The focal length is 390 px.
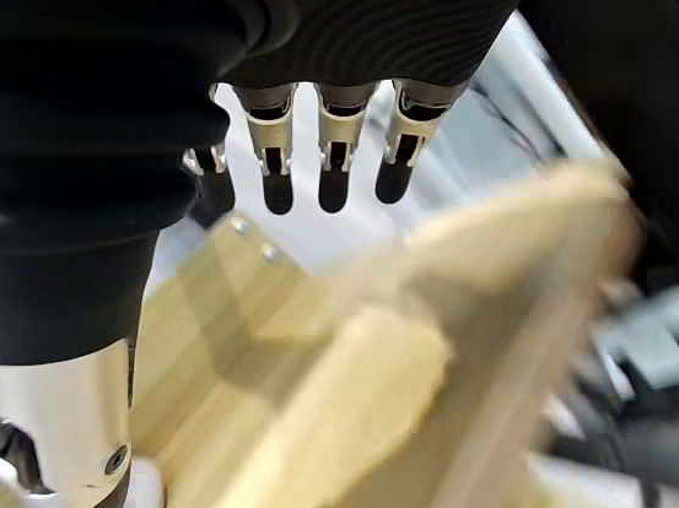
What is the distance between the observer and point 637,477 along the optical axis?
0.651ft

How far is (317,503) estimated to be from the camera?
13.7 cm

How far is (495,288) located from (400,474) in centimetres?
8.1

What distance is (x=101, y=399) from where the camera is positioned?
0.069m

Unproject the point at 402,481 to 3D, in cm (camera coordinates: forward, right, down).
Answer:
(12.6, 2.1, 7.5)

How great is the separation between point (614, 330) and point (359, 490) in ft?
0.594

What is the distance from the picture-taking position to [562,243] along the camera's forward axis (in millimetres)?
161

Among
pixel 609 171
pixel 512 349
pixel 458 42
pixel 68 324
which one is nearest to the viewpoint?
pixel 68 324

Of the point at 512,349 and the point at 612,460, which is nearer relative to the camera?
the point at 512,349

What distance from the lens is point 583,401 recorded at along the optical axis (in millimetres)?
233

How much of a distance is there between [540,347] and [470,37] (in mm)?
98

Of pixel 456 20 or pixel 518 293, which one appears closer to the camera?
pixel 456 20

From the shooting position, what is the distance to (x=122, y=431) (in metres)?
0.077

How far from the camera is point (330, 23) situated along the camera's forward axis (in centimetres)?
7.0

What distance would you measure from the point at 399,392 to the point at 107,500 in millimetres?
104

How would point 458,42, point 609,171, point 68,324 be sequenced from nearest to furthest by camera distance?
1. point 68,324
2. point 458,42
3. point 609,171

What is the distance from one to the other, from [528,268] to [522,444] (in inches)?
2.82

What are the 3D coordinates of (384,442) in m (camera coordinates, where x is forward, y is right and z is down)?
(0.141, 0.017, 0.070)

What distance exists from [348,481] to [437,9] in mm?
143

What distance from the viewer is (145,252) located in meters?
0.063

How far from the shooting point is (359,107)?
0.426 ft

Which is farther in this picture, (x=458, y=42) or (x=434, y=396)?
(x=434, y=396)

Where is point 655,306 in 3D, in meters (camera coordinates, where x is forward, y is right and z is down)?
(0.219, 0.169, 0.028)
